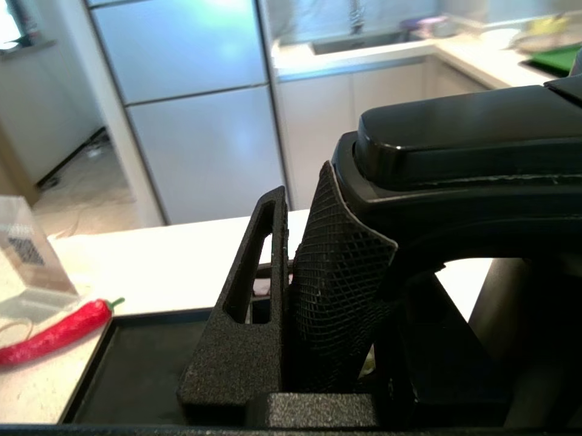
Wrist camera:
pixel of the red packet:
Not in this picture
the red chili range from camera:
442mm
